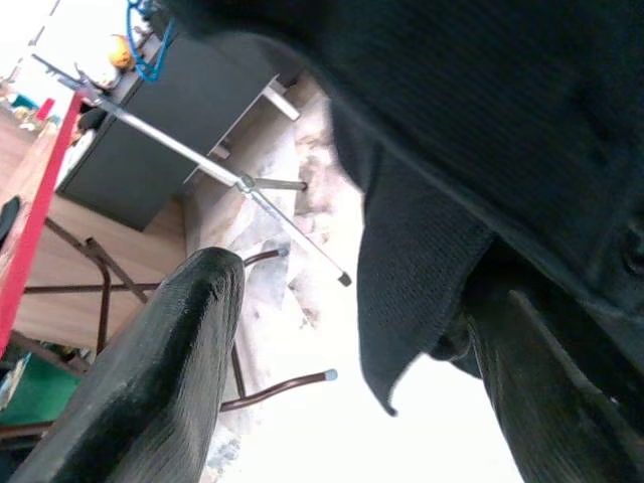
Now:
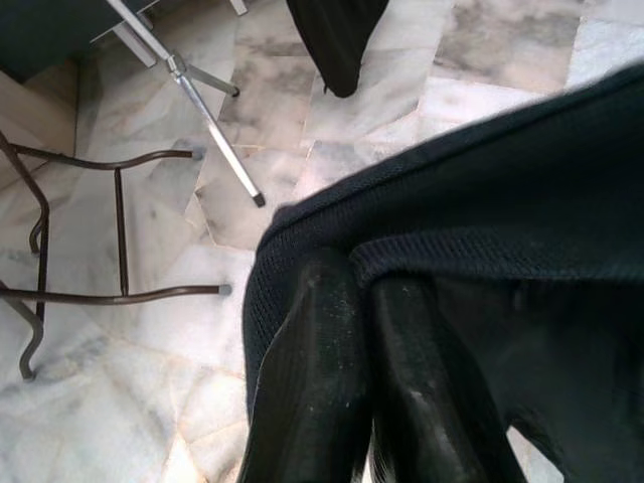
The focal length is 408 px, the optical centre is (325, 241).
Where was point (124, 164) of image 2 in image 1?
hidden
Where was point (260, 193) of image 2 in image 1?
[344, 273]
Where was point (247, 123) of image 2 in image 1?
[319, 210]
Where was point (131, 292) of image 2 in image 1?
[248, 393]
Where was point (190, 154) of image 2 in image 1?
[277, 252]
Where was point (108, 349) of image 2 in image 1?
[240, 451]
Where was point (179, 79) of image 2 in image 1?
[250, 195]
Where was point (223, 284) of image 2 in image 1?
[328, 369]
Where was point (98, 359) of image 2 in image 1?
[233, 463]
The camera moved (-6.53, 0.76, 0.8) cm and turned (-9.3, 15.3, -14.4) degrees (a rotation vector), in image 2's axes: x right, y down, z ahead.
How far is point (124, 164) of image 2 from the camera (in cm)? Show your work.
Match in image 1: hidden, so can't triangulate
Estimated depth ≈ 105.9 cm
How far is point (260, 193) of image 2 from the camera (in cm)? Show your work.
Match in image 1: (344, 273)
Lens distortion: small
Without the rotation = (344, 273) rotated by (9.3, -15.3, 14.4) degrees = (234, 197)
Shift in x = 234 - 260 = -26 px
Pixels from centre = 234 - 325 = -91 px
Depth = (focal length * move right - pixels from centre * move ahead) / shift = (408 * (-6.53) - (-91) * 0.8) / (-26) = (-2664.24 - (-72.8)) / (-26) = -2591.44 / (-26) = 99.7 cm
